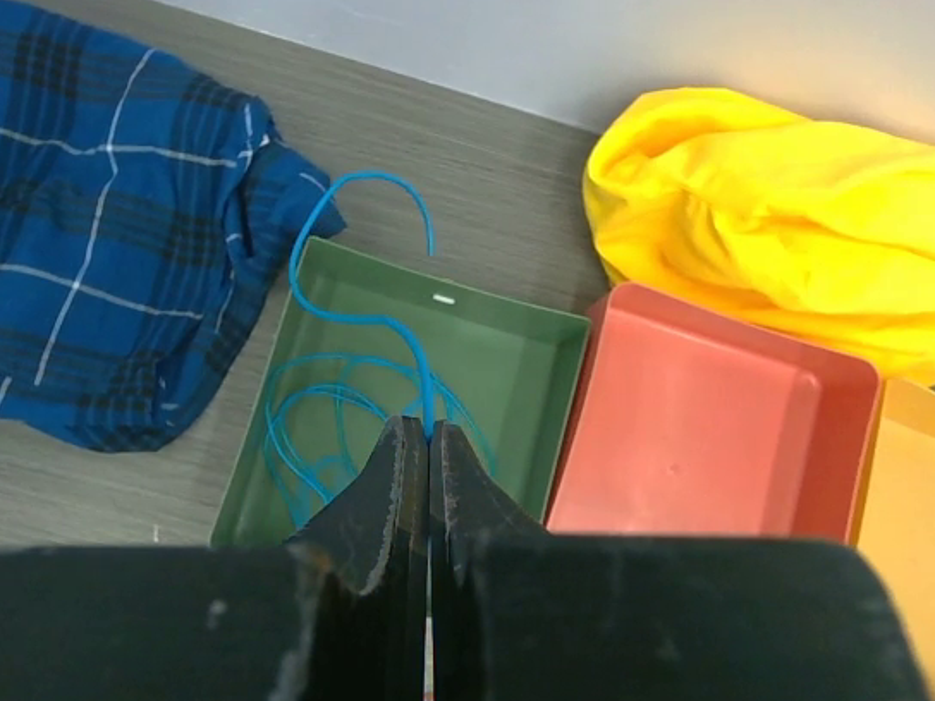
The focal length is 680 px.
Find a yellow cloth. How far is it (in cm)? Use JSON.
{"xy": [839, 236], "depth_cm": 40.2}
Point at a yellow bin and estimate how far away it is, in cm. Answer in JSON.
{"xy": [927, 507], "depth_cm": 48.8}
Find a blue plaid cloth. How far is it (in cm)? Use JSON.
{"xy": [102, 205], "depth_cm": 42.6}
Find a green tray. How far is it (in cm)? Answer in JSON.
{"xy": [506, 356], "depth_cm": 47.4}
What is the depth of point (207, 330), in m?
0.44
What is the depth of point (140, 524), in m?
0.42
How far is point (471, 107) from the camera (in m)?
0.52
